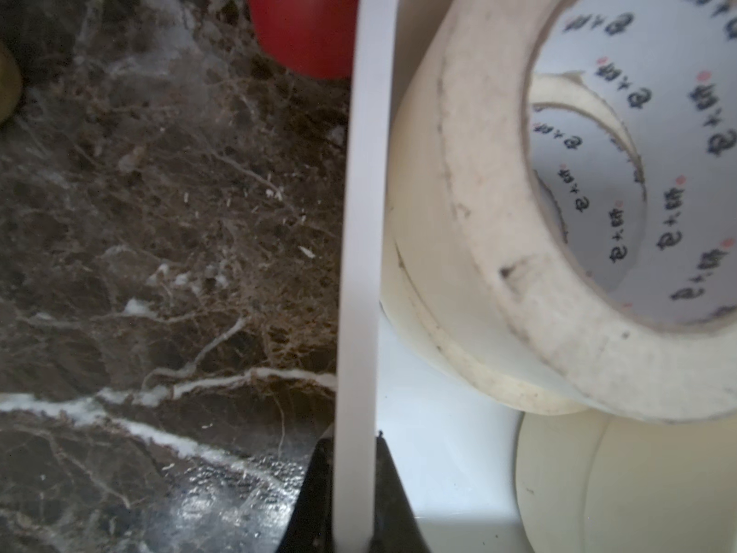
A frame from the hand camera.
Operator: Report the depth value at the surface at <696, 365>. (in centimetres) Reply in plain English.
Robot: The surface at <696, 365> has a depth from the camera of 7.2 cm.
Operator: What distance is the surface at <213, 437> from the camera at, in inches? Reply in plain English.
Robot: Along the camera's viewing axis, the surface at <213, 437> is 4.8 in out.
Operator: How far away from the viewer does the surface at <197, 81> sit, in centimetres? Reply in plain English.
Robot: The surface at <197, 81> is at a depth of 12.4 cm.
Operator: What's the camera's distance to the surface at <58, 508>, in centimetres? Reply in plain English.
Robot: The estimated depth of the surface at <58, 508> from the camera is 10.8 cm.
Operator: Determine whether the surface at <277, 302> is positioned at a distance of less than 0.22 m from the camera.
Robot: Yes
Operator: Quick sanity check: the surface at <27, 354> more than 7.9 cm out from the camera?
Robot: Yes
